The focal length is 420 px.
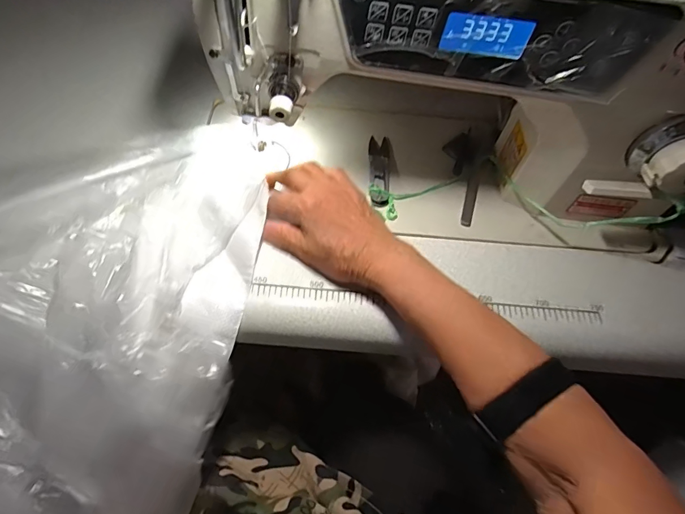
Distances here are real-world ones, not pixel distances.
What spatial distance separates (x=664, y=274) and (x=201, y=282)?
0.42m

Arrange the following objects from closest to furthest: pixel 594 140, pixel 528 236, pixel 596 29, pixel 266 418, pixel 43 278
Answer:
pixel 596 29, pixel 43 278, pixel 594 140, pixel 528 236, pixel 266 418

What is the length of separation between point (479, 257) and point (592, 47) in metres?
0.18

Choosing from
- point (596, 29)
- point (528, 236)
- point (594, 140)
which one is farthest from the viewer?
point (528, 236)

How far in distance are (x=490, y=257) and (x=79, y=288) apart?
1.151 feet

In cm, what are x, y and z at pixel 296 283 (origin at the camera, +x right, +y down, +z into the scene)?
(-4.1, 2.3, 36.9)

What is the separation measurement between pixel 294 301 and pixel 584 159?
273mm

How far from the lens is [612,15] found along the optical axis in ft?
0.88

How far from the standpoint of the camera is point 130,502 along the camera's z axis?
1.050 ft

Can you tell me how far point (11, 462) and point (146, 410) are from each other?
0.371 ft

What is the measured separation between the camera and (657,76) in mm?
305

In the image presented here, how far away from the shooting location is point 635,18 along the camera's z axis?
0.887 ft

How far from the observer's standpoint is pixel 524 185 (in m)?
0.42

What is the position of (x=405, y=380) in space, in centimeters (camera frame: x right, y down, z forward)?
(7.5, 15.0, 52.0)

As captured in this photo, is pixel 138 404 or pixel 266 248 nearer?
pixel 138 404

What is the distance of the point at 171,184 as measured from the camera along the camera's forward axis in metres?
0.37

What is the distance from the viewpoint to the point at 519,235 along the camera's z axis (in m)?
0.42

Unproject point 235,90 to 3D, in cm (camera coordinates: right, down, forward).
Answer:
(-9.0, -13.9, 34.8)

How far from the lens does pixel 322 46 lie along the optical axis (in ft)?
0.98

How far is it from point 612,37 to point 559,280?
20.0 centimetres

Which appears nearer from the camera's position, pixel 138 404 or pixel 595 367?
pixel 138 404

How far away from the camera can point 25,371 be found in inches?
12.63

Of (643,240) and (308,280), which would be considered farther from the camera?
(643,240)
